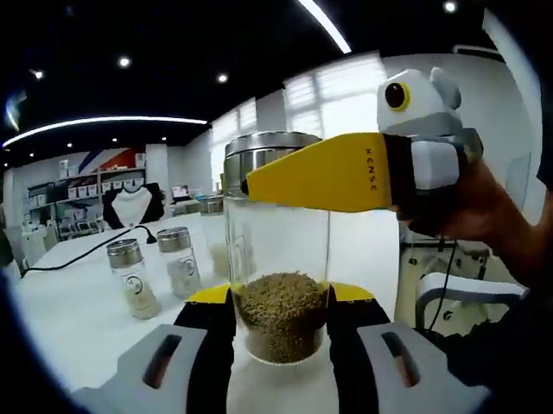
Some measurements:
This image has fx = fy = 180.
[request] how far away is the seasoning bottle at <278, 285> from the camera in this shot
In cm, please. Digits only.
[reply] 7.6
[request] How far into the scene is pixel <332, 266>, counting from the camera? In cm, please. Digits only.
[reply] 25.5
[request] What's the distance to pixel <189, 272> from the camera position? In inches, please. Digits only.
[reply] 7.5
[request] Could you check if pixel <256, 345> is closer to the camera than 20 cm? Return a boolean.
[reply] true
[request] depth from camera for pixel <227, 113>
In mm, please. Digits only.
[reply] 3575
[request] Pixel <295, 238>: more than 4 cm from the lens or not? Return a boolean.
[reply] true
